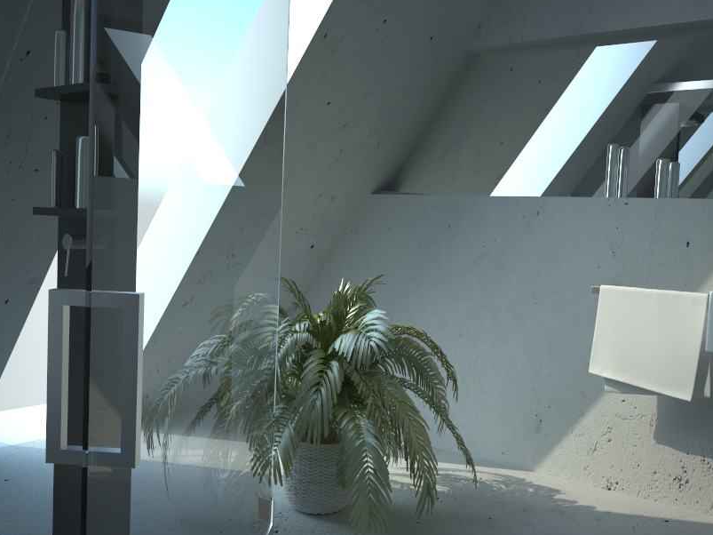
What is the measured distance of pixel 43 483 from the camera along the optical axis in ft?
7.38

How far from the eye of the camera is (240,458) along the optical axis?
132 cm

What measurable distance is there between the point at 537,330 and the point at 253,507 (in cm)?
226

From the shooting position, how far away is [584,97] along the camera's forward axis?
3457 mm

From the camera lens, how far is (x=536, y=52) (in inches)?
142

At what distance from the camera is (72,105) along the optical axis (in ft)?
6.62

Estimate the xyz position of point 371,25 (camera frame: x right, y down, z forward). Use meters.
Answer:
(0.06, -0.98, 3.20)

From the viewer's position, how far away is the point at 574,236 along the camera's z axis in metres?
3.37

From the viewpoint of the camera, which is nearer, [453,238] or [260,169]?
[260,169]

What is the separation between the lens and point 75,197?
2.02 meters

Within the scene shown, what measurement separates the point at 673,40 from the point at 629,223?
768 mm

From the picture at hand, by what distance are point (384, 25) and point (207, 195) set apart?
2.42 meters

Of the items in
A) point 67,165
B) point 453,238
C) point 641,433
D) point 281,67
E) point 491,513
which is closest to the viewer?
point 281,67

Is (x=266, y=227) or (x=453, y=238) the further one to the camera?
(x=453, y=238)

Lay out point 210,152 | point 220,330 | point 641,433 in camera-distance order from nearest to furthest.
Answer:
point 210,152, point 220,330, point 641,433

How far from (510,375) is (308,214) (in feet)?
4.02

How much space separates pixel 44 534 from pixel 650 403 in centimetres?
229

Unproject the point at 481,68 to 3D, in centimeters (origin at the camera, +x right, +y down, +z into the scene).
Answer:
(60, -95, 377)

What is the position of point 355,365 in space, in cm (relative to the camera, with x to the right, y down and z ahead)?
(0, 37, 297)

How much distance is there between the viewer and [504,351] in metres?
3.58

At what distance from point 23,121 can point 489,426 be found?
2.38 metres

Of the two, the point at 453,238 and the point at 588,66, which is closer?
the point at 588,66

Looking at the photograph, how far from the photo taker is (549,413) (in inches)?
136
